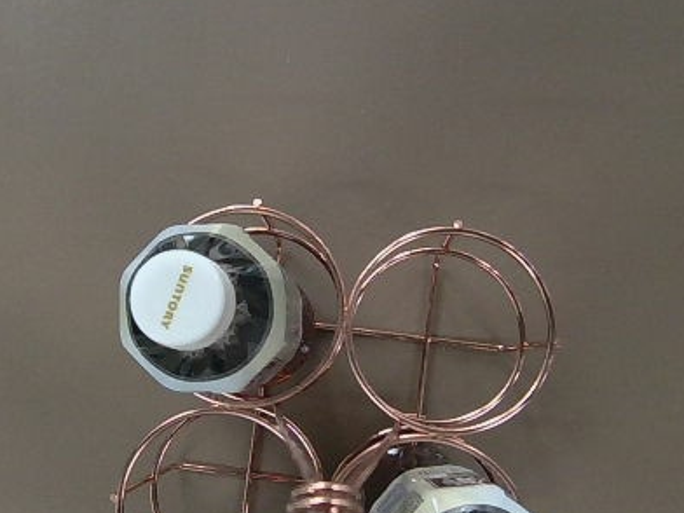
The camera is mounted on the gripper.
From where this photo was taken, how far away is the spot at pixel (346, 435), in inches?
18 inches
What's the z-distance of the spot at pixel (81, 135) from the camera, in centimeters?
47 centimeters
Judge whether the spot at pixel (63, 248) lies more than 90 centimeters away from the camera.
no
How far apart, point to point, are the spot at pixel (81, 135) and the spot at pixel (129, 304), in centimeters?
24 centimeters
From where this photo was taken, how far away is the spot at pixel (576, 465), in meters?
0.44 meters
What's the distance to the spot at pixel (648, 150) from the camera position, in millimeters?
467 millimeters
